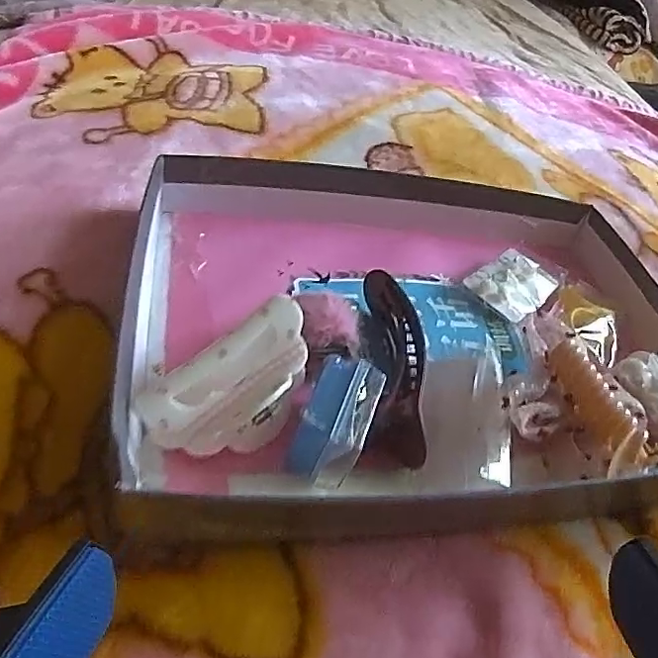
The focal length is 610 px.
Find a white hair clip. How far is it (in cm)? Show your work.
Location: (220, 384)
Endpoints: (152, 446), (307, 346)
Span in pixels = √((307 − 152)² + (446 − 346)²) = 184 px
Physical span ≈ 7.1 cm
Distance from the camera = focal length × physical span / span in pixels = 610 × 7.1 / 184 = 23.5 cm
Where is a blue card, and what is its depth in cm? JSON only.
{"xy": [447, 325], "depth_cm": 32.5}
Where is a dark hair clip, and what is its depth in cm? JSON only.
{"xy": [399, 365], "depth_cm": 25.9}
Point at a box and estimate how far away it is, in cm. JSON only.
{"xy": [428, 517], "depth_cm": 22.0}
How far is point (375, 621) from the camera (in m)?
0.214
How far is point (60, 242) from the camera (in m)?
0.304
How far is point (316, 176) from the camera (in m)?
0.356
